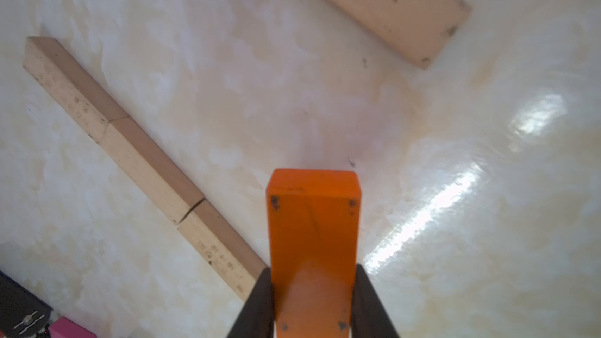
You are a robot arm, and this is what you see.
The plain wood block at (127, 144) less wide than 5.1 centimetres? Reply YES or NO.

YES

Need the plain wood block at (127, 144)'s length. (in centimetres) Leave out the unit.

7.5

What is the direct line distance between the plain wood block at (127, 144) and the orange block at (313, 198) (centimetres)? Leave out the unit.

14.7

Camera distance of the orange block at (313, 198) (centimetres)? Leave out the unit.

7.3

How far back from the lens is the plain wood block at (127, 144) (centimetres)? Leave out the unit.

15.7

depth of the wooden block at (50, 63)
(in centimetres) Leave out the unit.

15.7

